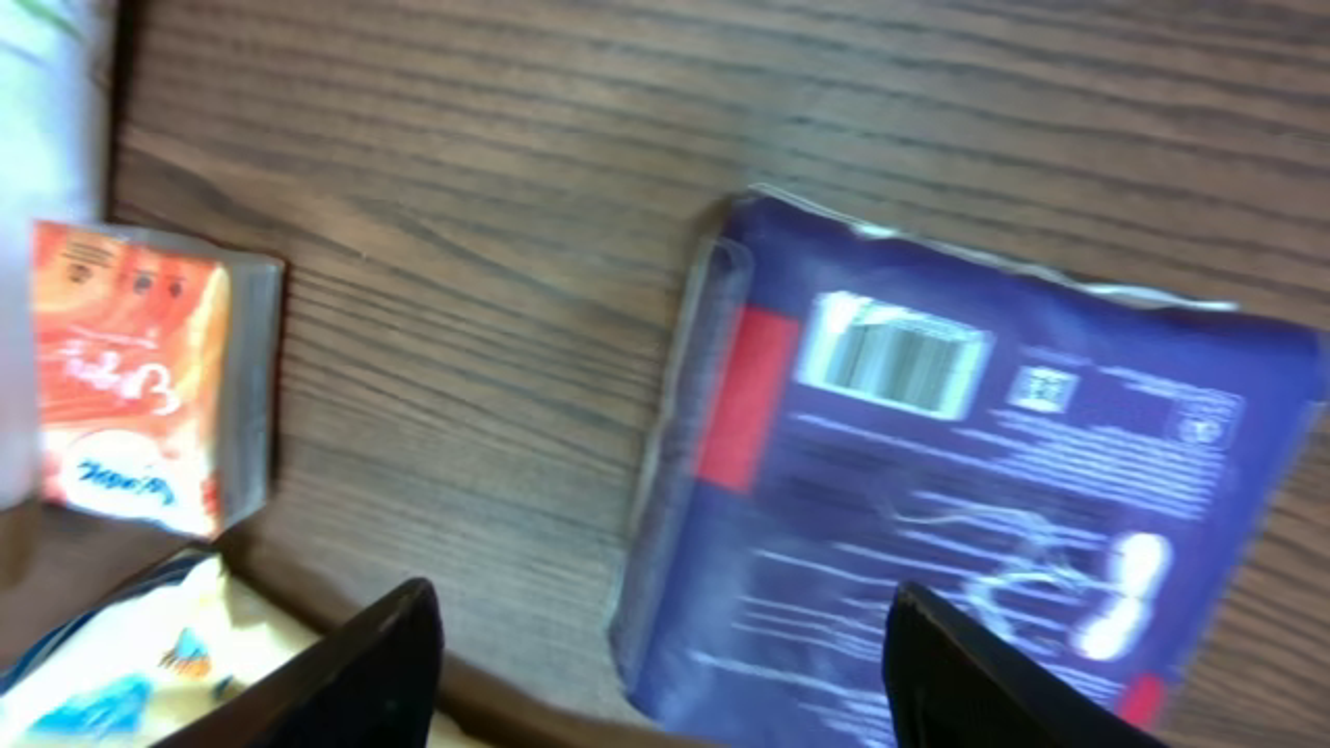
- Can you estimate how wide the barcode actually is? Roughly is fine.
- 2 centimetres
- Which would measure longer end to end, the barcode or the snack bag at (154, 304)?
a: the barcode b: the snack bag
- b
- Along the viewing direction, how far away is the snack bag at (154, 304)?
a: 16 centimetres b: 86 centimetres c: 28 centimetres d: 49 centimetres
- a
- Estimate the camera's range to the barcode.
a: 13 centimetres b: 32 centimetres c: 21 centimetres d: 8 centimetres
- a
